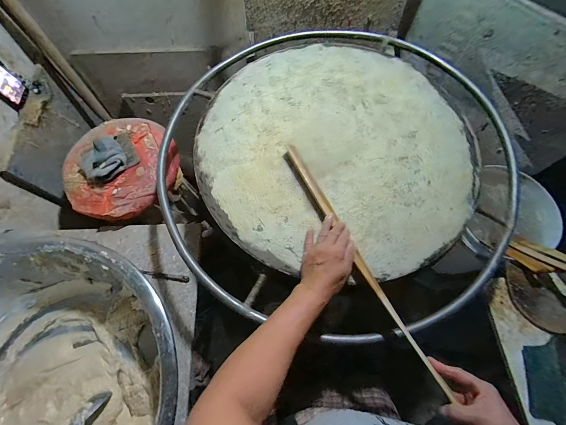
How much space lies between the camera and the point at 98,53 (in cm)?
95.1

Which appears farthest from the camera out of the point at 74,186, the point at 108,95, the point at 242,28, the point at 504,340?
the point at 108,95

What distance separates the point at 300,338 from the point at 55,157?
3.316 ft

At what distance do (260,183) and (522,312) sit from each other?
68.5 centimetres

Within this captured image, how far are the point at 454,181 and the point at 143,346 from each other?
0.812 m

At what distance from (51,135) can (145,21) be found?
1.583 feet

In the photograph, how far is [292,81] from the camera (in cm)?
71.4

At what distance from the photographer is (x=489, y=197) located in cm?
86.4

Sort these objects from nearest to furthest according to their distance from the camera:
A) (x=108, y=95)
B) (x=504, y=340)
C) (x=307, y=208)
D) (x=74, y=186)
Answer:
(x=307, y=208), (x=504, y=340), (x=74, y=186), (x=108, y=95)

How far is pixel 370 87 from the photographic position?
2.276ft

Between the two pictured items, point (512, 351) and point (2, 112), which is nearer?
point (512, 351)

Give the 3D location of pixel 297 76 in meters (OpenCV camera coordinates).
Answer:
(0.038, -0.354, 0.721)

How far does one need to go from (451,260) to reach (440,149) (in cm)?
36.8

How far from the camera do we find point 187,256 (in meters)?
0.563

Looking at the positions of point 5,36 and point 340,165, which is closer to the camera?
point 340,165

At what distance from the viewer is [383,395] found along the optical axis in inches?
26.63

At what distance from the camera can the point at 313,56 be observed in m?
0.760

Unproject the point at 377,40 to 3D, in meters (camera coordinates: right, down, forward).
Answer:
(0.273, -0.497, 0.797)

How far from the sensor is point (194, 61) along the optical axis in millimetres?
988

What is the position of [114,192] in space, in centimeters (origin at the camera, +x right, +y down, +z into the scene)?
(-45.9, -5.4, 75.1)

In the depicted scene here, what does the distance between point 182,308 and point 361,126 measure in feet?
2.057

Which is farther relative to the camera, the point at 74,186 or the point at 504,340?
the point at 74,186

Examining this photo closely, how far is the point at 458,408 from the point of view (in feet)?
1.308
